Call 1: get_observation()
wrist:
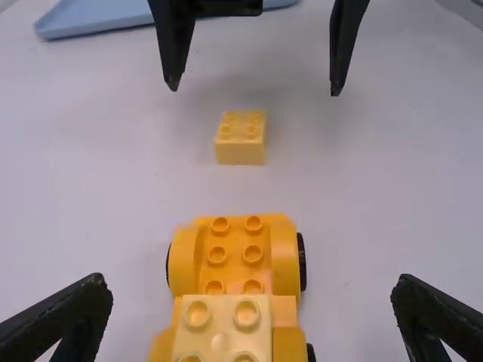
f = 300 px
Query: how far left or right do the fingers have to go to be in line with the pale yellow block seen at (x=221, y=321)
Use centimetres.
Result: Something like 1.0 cm to the left.
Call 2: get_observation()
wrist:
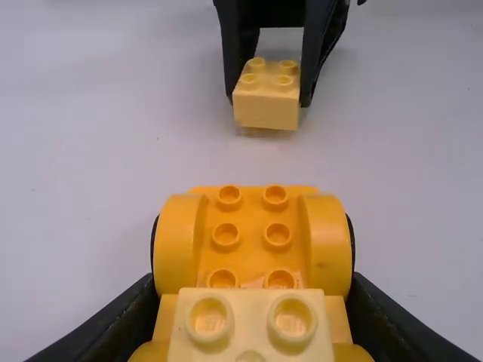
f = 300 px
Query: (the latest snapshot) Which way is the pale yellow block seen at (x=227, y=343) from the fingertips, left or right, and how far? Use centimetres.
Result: It's 0.4 cm to the left.
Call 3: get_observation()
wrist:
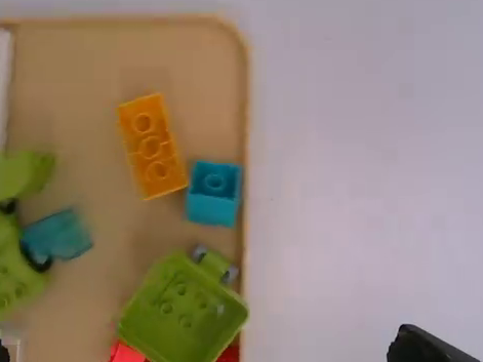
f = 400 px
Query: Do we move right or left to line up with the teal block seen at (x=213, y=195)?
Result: Right, I think.
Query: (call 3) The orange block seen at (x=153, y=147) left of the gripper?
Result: yes
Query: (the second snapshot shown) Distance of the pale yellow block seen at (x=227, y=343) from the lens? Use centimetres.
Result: I'd estimate 5.7 cm.
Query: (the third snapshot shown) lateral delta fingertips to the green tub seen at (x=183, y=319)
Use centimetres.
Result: My estimate is 0.7 cm to the left.
